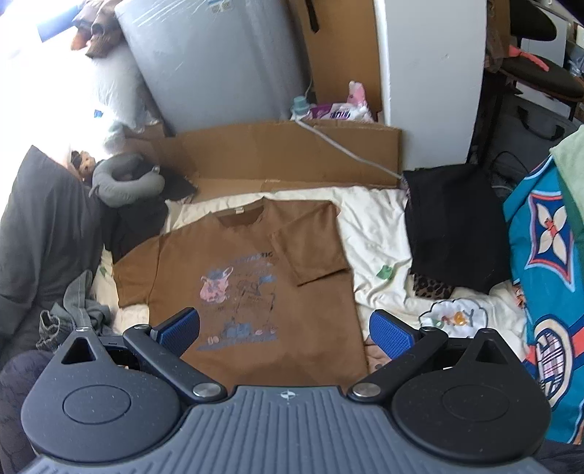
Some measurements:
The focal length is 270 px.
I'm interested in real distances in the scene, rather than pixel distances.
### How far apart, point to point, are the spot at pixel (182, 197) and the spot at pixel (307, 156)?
Just about 48.1 cm.

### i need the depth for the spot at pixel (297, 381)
About 51.6 cm from the camera.

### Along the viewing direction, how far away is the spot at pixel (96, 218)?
The spot at pixel (96, 218) sits about 77.6 cm away.

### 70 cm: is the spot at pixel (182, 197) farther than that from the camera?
Yes

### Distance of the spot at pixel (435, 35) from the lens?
Around 39.7 cm.

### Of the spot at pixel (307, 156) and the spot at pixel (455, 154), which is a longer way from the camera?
That would be the spot at pixel (307, 156).

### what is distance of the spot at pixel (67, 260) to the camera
I'd say 69.9 cm.

